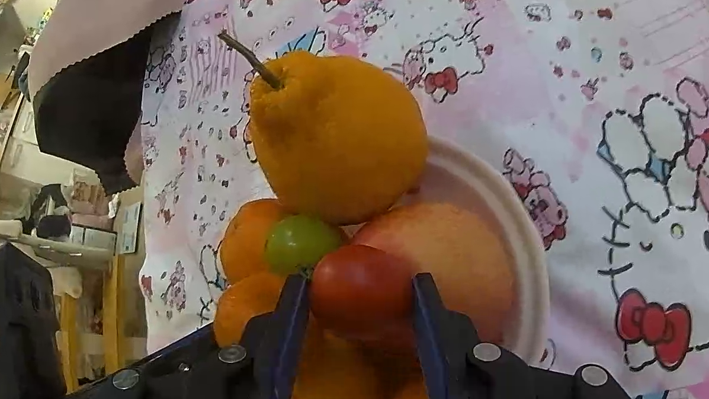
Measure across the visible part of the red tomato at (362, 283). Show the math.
Physical span ≈ 3.1 cm
Edge pixels: (358, 335), (365, 245)
Span in pixels = sqrt((365 - 358)^2 + (335 - 245)^2) = 90 px
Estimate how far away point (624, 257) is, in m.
0.138
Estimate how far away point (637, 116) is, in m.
0.144
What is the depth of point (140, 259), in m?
1.473
